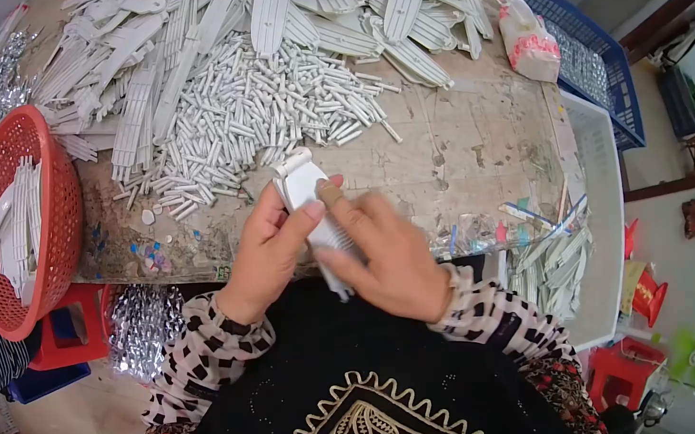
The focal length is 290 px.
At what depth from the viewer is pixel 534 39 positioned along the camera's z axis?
1.137 ft

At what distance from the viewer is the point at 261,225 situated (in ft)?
0.784

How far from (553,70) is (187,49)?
1.998ft

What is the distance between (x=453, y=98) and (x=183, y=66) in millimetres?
402

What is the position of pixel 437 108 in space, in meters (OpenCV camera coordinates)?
(0.137, -0.161, 0.402)

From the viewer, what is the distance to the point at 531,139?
0.414 m

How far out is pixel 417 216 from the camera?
38.2 cm

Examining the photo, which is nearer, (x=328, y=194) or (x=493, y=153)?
(x=328, y=194)

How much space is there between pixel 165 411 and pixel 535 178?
0.596 meters

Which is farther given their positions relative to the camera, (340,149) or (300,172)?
(340,149)

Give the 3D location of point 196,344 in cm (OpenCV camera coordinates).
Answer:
(-14.0, 12.1, 23.0)

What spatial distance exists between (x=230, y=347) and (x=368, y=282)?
0.467ft

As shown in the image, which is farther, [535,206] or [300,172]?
[535,206]

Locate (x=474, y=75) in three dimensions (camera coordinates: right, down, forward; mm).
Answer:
(219, -234, 418)

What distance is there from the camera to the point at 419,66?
39.1cm

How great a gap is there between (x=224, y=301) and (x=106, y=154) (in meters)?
0.375

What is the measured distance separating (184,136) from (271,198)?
0.699 ft

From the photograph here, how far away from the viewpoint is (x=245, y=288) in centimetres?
23.6

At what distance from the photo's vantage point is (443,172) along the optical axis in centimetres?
39.1

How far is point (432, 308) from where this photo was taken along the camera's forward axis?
25.3 cm

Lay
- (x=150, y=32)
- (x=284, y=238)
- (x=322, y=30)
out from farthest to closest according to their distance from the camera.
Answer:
1. (x=322, y=30)
2. (x=150, y=32)
3. (x=284, y=238)

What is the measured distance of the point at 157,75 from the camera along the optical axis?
341mm

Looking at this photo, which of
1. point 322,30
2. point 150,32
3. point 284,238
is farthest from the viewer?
point 322,30
